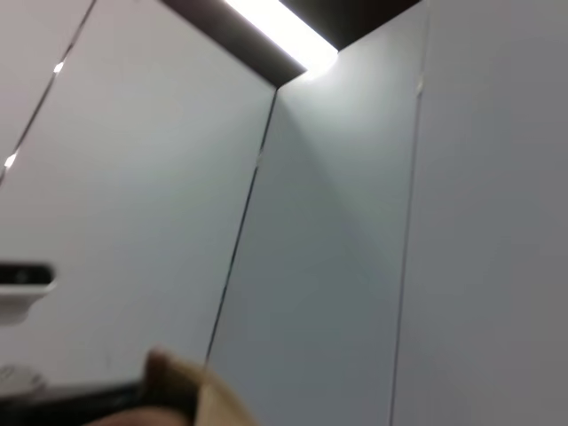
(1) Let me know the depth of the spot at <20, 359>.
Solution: Approximately 72.0 centimeters.
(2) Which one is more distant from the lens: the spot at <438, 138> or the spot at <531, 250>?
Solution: The spot at <438, 138>, I'd say.
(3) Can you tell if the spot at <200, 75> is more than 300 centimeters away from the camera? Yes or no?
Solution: no
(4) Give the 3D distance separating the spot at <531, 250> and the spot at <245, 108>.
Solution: The distance is about 70.1 centimeters.
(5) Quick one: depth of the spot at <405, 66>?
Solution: About 87.8 centimeters from the camera.
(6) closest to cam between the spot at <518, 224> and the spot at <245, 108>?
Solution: The spot at <518, 224> is closer to the camera.
